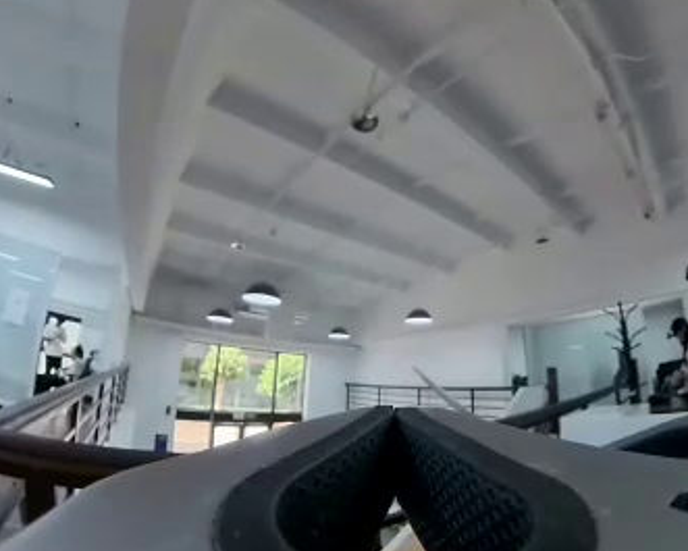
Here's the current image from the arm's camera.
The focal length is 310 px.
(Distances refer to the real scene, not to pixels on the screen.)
Pixel (556,102) and pixel (445,344) sit about 16 ft from each other.
Pixel (360,325) and pixel (310,142) sit about 15 ft from each other.
Pixel (583,23) and pixel (281,416) sit about 24 ft from each other.
For pixel (281,416) versus pixel (285,206), the deeper object is pixel (281,416).
From the look of it, pixel (360,325) is 23 ft from the camera.
From the look of it, pixel (445,344) is 20 ft from the camera.
